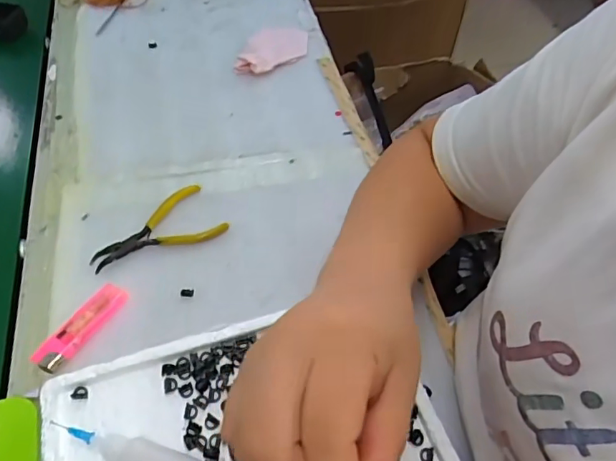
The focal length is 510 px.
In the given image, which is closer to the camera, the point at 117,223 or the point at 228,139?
the point at 117,223

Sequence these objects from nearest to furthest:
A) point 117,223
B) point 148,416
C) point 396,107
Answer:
point 148,416 → point 117,223 → point 396,107

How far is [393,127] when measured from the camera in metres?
1.113

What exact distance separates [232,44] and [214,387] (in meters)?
0.436

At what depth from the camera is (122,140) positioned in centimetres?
51.6

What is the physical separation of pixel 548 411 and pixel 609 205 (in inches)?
3.93

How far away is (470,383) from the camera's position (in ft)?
1.244

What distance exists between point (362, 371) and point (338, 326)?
1.9 cm

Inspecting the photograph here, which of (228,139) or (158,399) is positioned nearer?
(158,399)

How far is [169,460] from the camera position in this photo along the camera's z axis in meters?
0.316

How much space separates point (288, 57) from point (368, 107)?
1.727ft

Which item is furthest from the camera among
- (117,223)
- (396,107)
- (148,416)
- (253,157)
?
(396,107)

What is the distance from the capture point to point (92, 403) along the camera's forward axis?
0.353 metres

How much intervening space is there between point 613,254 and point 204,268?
0.313 meters

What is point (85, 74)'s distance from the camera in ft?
1.883

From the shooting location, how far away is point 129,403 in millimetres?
354

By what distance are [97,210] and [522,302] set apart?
1.231 ft

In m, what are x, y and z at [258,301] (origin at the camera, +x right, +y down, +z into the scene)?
(-0.042, 0.060, 0.433)

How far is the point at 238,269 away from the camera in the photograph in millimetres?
446

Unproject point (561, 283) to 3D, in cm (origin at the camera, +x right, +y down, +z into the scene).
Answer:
(11.9, 2.5, 24.0)

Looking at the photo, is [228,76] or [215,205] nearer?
[215,205]

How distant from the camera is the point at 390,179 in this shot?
0.367 m

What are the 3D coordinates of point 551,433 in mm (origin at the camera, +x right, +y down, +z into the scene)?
(111, 93, 234)
